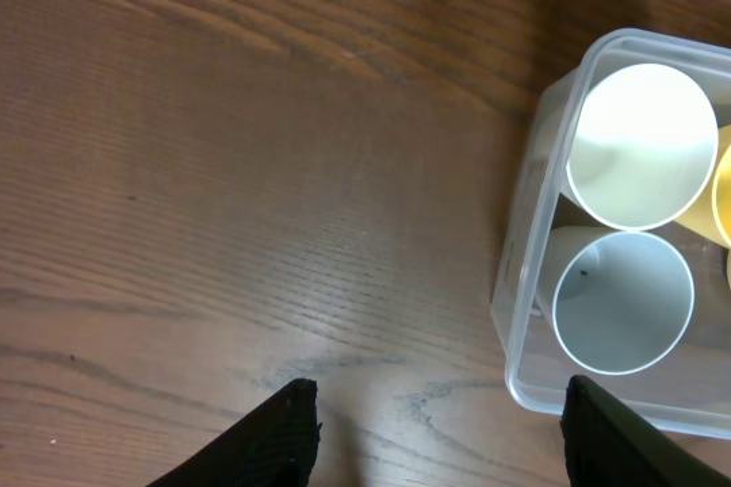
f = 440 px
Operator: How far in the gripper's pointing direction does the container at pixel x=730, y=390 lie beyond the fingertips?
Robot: The remaining forward travel before the fingers are even with the container at pixel x=730, y=390 is 18.8 cm.
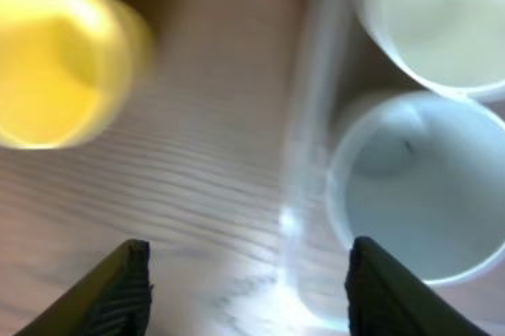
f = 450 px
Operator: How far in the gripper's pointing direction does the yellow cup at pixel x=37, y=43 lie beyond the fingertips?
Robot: The remaining forward travel before the fingers are even with the yellow cup at pixel x=37, y=43 is 15.9 cm.
